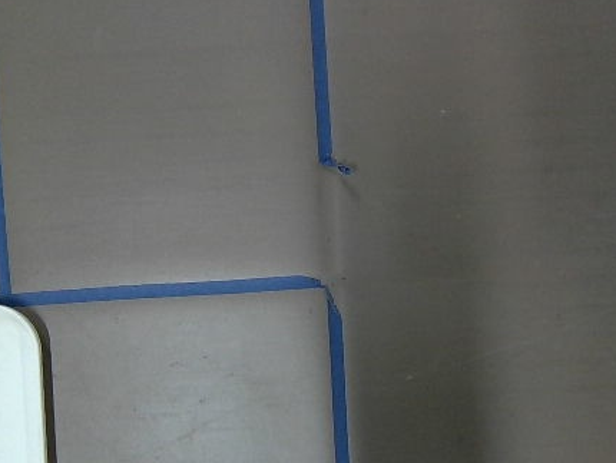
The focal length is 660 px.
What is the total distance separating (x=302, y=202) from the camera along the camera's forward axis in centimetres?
48.2

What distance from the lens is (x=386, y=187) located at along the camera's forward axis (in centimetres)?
48.0

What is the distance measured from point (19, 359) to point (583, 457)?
1.377 ft

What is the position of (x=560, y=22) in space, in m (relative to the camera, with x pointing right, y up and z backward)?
(0.179, 0.148, -0.476)

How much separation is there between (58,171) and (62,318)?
0.11 m

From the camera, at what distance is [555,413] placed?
0.48 metres

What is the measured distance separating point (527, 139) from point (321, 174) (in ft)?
0.49

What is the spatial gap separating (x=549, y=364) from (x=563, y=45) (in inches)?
9.03

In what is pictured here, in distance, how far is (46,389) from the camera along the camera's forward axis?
0.49 metres

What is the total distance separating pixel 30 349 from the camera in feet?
1.59

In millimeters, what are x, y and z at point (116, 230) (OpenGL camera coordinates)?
(-139, 1, -486)

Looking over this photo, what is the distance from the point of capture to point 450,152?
18.84 inches

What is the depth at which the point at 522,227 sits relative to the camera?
1.567ft

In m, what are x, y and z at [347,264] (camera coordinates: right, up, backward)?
(0.029, -0.024, -0.481)

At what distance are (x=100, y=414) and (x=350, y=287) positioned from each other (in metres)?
0.21

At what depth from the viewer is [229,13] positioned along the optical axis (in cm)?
48.2

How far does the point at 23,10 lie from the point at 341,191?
262 mm

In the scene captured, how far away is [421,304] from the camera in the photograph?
48.0 cm
